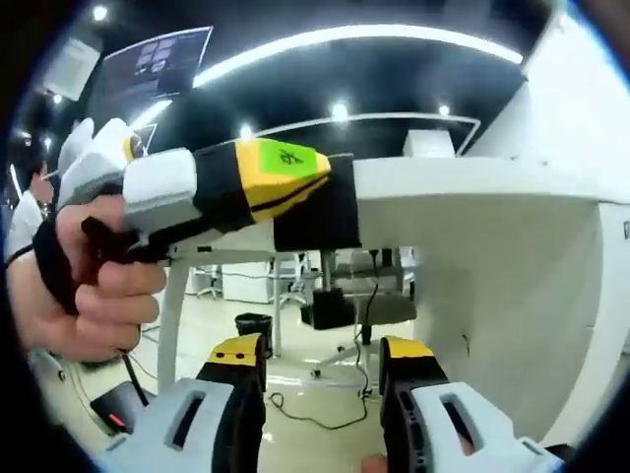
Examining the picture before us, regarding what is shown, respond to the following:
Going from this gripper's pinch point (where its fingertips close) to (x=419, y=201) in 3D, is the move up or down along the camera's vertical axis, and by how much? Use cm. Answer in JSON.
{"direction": "up", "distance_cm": 7.7}

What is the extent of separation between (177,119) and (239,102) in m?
1.144

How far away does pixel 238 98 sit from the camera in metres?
2.309

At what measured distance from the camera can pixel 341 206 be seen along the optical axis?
0.113m

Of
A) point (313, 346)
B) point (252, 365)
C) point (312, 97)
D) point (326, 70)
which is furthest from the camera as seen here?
point (312, 97)

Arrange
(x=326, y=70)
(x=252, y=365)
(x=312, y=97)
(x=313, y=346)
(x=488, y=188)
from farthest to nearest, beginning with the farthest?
(x=312, y=97) > (x=326, y=70) > (x=313, y=346) > (x=488, y=188) > (x=252, y=365)

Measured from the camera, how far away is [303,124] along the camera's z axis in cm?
296.1

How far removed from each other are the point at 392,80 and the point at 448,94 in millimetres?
941

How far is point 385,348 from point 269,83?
119.45 inches

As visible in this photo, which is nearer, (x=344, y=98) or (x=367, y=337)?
(x=367, y=337)

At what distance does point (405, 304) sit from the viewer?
0.903 metres

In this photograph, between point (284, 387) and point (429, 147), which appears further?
point (429, 147)

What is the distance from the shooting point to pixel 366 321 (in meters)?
0.810

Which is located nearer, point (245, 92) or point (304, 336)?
point (304, 336)

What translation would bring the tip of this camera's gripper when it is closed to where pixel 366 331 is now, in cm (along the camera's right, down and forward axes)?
(20.6, 43.9, 86.1)

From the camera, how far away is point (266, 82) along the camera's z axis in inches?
83.39

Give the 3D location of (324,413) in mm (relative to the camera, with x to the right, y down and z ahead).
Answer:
(-3, 754, 649)

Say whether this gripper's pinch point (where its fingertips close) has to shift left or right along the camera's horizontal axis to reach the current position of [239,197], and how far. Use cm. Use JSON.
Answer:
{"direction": "left", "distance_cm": 4.6}

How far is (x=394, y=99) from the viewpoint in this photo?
2.493m

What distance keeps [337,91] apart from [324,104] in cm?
33.3

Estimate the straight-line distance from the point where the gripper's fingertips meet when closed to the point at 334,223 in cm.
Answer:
6.5

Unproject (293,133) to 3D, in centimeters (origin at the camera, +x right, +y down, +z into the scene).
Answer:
(-53.3, -176.3, 322.8)

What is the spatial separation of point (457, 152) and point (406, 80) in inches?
84.57

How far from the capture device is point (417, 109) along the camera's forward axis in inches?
104.46

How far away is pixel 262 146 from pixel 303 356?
142.0 centimetres

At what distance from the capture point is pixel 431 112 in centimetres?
266.2

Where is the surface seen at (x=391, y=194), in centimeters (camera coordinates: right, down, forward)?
(3.7, -2.4, 11.1)
